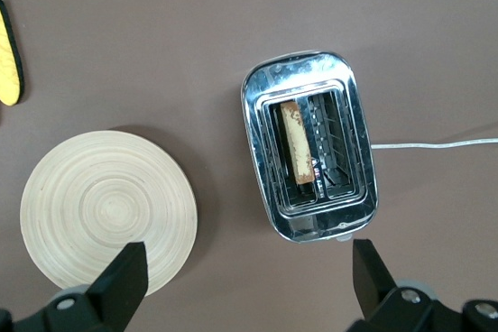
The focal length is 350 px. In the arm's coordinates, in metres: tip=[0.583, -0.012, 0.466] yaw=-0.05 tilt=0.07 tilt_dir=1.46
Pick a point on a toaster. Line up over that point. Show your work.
Toaster: pixel (309, 146)
Where the gripper would land: (262, 155)
Offset right in the image: about 0.066 m
Offset up in the image: about 0.006 m
Image right, in the arm's axes = (cos(yaw), sin(yaw)) = (cos(-0.05), sin(-0.05)) = (0.999, -0.050)
Image up, in the arm's axes = (-sin(yaw), cos(yaw)) = (0.050, 0.999)
Move = offset right * image right + offset up * image up = 0.066 * (0.999, -0.050) + 0.006 * (0.050, 0.999) = (0.066, 0.003) m
Goal = tip + move = (0.583, -0.012) + (0.066, 0.003) = (0.649, -0.009) m
Distance to move = sqrt(0.066^2 + 0.003^2) = 0.066 m
Lined up already (within 0.02 m)? 0.066 >= 0.02, so no
